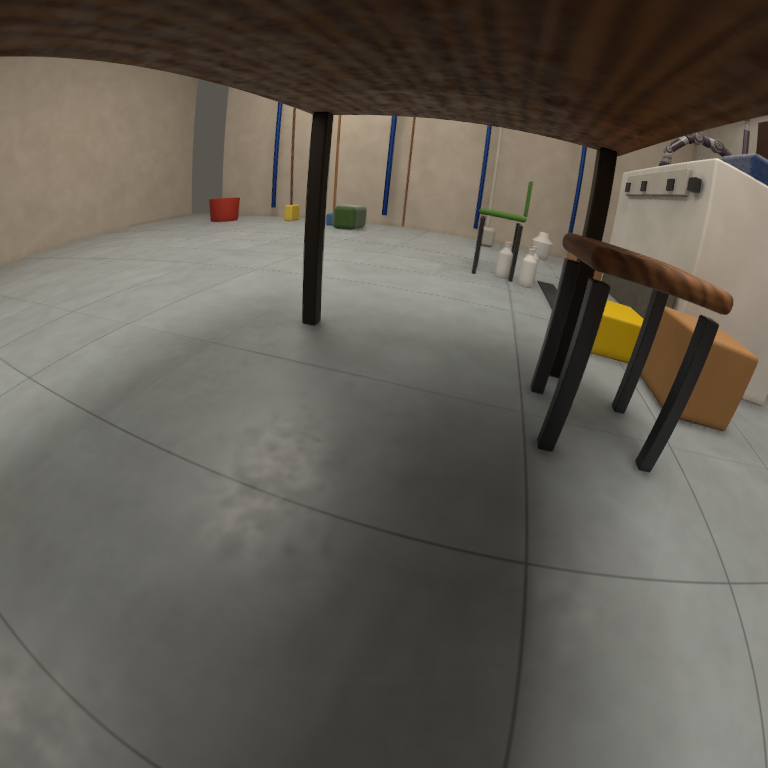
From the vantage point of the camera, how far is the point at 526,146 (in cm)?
374.7

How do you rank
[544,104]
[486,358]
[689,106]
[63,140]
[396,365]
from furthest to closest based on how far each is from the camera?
[63,140]
[486,358]
[396,365]
[544,104]
[689,106]

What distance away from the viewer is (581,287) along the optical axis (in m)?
0.99

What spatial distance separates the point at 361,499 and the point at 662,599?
1.915 ft

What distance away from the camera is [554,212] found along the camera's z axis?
403.8cm

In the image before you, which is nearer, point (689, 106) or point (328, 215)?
point (689, 106)

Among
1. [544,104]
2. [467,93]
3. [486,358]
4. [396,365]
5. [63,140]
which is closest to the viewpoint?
[544,104]

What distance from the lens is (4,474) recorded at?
495mm

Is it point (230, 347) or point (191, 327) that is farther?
point (191, 327)

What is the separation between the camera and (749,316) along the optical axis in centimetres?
103.7

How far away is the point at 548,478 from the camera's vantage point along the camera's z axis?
72.1cm

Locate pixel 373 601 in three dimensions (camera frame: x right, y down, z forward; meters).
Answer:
(-0.015, 0.306, 0.465)

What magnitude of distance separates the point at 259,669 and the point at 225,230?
4128 millimetres

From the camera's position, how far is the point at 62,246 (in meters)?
3.23

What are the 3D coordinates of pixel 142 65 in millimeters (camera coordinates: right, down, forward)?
(-427, -563, 385)

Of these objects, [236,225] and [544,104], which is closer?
[544,104]

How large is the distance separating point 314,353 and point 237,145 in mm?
5463

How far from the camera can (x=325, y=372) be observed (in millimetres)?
1026

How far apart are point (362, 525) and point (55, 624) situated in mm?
533

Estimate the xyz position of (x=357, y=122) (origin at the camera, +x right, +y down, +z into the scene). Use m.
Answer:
(-0.355, -3.503, 4.144)

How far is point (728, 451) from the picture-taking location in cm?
83.6

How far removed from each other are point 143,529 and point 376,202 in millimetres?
4936

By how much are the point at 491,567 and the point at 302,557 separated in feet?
0.97
